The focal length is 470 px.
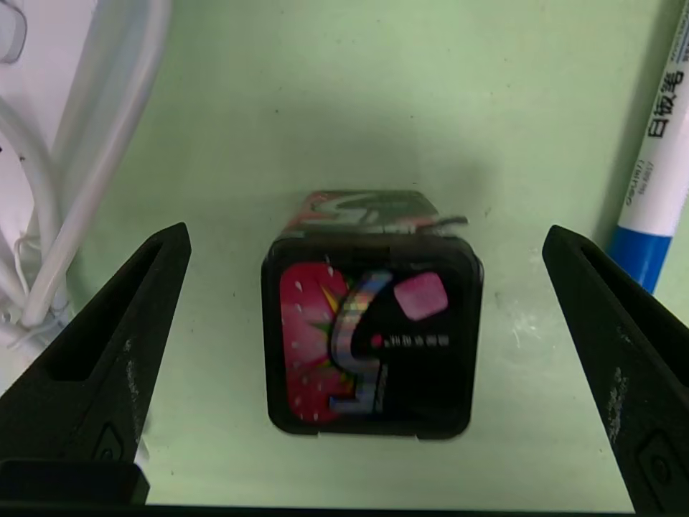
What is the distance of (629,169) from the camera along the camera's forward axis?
166 millimetres

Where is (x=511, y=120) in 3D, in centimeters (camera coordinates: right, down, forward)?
(5.7, -4.7, 16.4)

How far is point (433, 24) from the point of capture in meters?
0.16

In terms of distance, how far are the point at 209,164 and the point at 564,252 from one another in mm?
122

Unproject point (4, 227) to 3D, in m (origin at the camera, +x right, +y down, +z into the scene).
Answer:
(-0.110, -0.010, 0.145)

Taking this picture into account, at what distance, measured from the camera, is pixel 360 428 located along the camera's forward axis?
0.09m

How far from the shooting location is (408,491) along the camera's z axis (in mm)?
196

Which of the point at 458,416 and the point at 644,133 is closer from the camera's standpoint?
the point at 458,416

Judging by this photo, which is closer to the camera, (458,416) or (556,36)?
(458,416)

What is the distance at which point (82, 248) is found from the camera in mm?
180

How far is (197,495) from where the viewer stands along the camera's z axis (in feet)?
0.66

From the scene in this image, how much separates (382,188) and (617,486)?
0.508ft

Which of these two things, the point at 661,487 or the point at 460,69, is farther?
the point at 460,69

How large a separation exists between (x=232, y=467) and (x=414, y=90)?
16.9 cm

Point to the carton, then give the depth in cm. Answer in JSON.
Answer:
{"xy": [372, 334], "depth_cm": 8.7}

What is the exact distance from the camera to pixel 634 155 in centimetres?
16.5

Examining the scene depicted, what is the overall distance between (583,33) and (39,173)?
181 millimetres

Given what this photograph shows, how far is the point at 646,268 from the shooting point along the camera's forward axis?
15.4 cm
